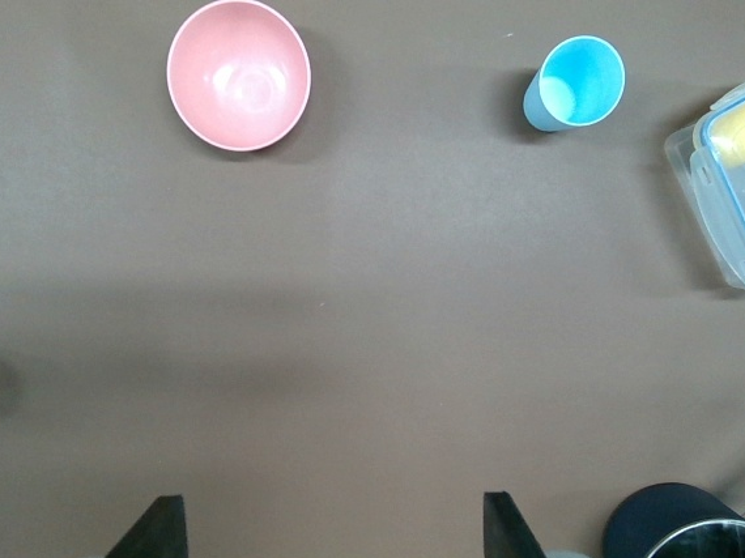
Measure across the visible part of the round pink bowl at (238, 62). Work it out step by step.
Actual span ≈ 13.4 cm
Edges: (167, 75), (310, 75)
Span in pixels = 310 − 167 = 143 px
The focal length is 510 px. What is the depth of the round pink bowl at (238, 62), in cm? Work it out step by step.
Distance = focal length × actual span ÷ span in pixels = 510 × 13.4 ÷ 143 = 47.8 cm
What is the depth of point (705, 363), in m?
0.579
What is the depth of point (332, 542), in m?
0.614
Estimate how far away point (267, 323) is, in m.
0.569
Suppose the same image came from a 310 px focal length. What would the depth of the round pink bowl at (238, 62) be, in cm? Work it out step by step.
Distance = focal length × actual span ÷ span in pixels = 310 × 13.4 ÷ 143 = 29.0 cm
